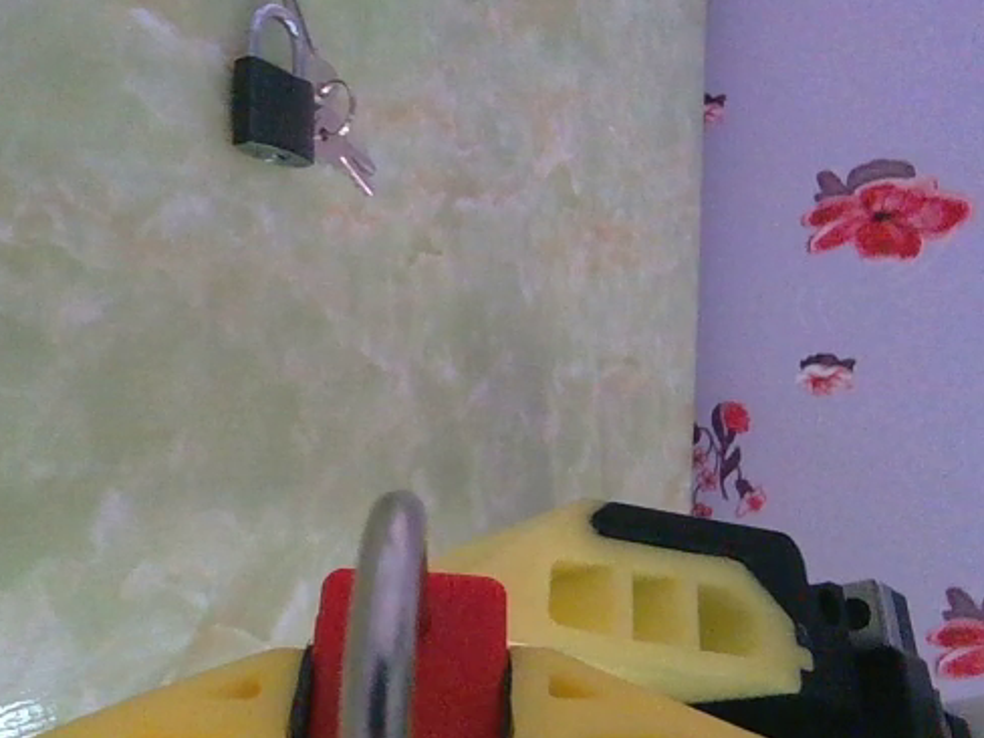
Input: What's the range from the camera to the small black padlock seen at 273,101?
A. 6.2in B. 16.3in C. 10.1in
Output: C
